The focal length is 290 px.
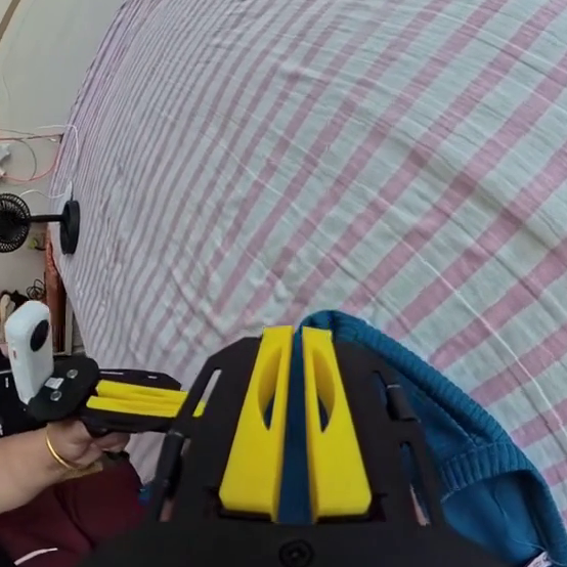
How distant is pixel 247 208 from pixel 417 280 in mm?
213

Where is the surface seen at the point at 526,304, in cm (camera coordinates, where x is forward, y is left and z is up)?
(15.4, -16.6, -0.7)

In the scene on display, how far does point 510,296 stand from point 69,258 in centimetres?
131.1

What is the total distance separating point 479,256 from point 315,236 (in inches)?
5.80

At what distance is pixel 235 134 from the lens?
0.354 metres

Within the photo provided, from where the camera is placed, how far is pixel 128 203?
1.865 feet

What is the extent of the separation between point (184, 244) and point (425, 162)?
0.341 m

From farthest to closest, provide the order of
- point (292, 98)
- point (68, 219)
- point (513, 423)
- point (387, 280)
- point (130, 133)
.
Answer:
point (68, 219)
point (130, 133)
point (292, 98)
point (387, 280)
point (513, 423)

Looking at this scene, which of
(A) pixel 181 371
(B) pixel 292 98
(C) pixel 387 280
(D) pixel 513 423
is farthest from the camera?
(A) pixel 181 371

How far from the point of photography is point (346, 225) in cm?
25.4

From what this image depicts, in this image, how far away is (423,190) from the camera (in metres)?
0.208

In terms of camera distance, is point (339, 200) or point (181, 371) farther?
point (181, 371)

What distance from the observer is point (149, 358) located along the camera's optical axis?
0.512 metres

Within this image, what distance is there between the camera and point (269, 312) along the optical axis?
313mm

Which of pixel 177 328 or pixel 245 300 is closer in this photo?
pixel 245 300

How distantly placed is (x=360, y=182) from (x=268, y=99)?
17.5 centimetres

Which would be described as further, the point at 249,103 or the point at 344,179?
the point at 249,103

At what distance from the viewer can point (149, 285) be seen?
19.68 inches

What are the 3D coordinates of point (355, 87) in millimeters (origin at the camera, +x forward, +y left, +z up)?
(244, -66, 193)

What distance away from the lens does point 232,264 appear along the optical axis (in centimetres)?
35.3

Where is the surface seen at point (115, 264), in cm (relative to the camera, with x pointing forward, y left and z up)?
(62.6, 40.0, 5.7)

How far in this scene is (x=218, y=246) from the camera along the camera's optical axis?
0.373 m

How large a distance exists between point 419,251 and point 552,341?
0.394 ft
